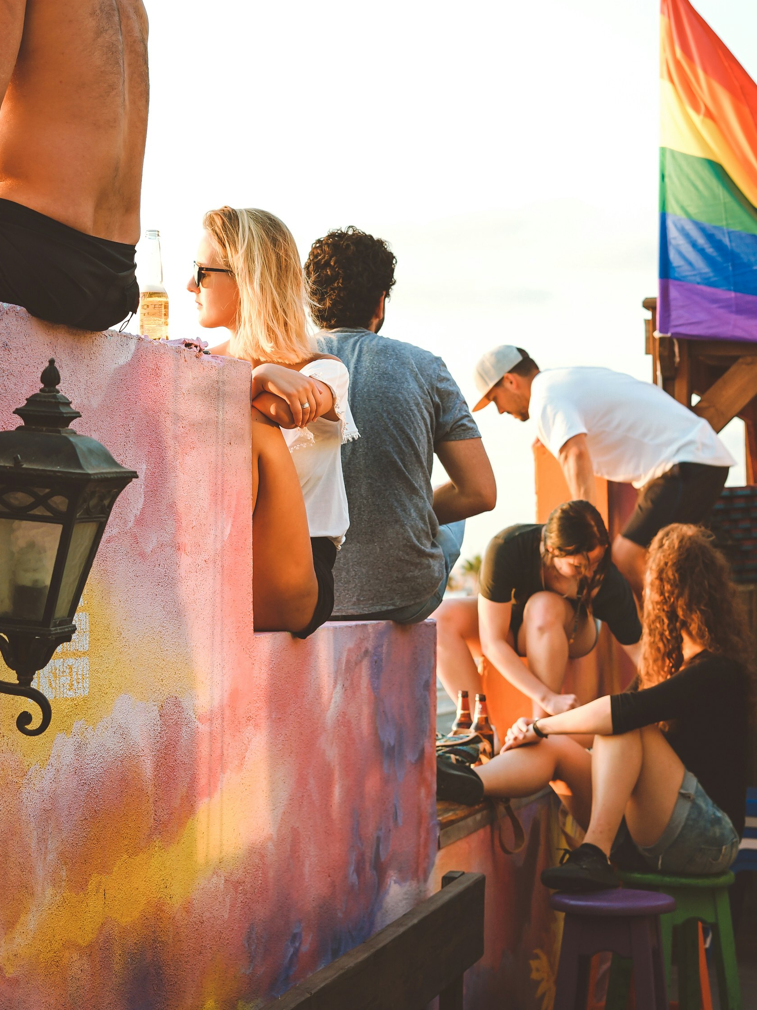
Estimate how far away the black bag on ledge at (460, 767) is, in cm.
505.9
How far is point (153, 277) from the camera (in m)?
3.15
